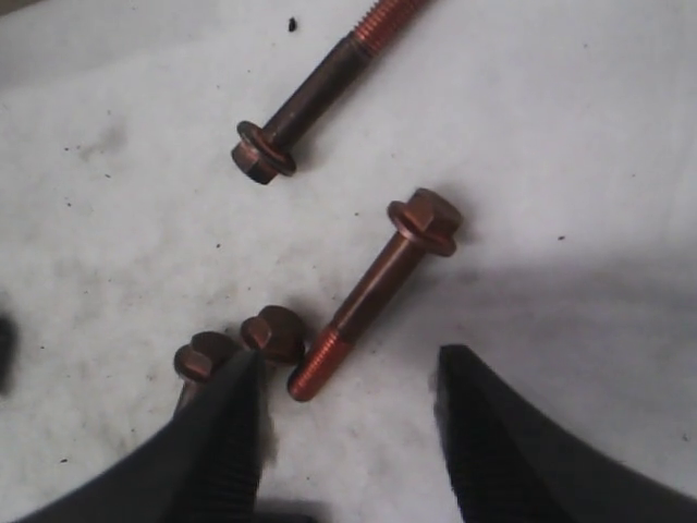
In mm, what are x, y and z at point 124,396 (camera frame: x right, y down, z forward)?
(-82, 57, 194)

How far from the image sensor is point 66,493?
0.688ft

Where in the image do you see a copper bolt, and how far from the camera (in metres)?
(376,288), 0.141 metres

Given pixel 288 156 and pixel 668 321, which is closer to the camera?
pixel 668 321

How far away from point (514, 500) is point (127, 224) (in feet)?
0.513

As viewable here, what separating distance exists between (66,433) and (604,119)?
0.214 m

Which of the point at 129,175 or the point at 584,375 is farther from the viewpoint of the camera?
the point at 129,175

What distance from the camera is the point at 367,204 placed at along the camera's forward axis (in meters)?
0.152

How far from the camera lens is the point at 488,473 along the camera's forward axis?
3.41 inches

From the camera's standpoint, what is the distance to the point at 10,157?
0.679ft

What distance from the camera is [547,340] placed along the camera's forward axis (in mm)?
136

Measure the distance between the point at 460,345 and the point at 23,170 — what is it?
17.9 centimetres

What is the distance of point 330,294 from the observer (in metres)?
0.159

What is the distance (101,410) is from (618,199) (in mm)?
186

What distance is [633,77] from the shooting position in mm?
124

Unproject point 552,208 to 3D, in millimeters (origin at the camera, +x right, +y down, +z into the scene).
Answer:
(50, -7, 133)

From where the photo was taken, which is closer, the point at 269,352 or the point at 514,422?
the point at 514,422

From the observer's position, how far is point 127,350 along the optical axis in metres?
0.191
